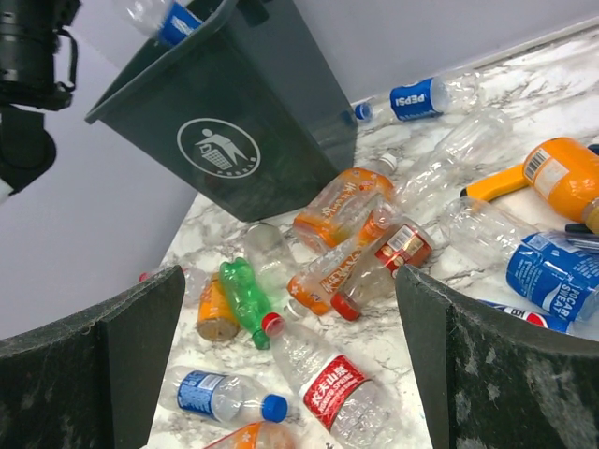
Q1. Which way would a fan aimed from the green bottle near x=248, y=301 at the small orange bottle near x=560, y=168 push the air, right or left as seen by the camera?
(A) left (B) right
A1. B

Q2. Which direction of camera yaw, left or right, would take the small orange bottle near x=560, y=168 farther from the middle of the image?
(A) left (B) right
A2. A

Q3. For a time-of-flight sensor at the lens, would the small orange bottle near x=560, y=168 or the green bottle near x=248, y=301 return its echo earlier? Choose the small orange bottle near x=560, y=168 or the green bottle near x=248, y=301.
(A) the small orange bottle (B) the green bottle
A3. A

